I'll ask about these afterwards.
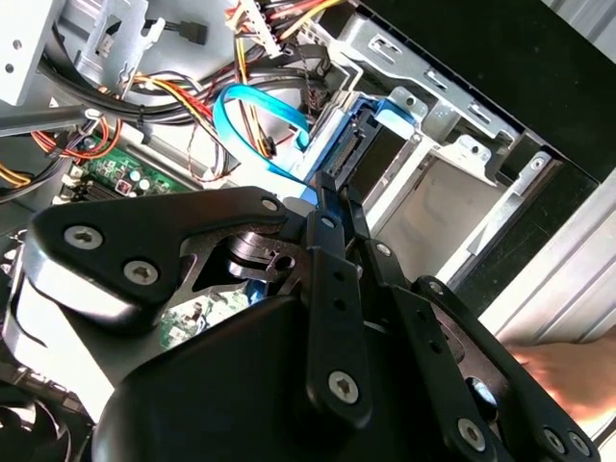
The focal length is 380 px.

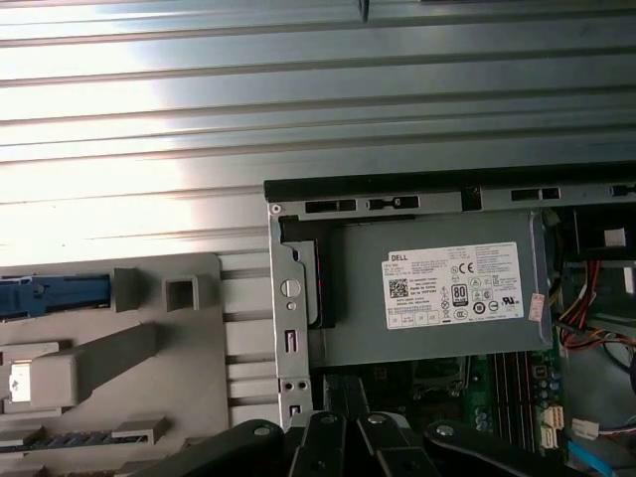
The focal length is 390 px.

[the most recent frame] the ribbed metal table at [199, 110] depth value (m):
0.380
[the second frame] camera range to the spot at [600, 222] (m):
0.223
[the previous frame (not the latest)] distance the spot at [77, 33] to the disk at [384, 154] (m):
0.257
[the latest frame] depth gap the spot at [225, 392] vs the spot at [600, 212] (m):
0.141
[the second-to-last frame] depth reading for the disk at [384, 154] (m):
0.170
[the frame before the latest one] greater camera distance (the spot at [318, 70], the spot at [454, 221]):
spot at [318, 70]
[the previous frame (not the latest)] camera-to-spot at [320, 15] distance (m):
0.135
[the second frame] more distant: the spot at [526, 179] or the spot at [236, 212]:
spot at [236, 212]
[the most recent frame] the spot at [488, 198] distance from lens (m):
0.211
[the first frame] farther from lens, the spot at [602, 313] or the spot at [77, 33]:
spot at [602, 313]
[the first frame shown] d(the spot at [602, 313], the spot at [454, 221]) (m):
0.271
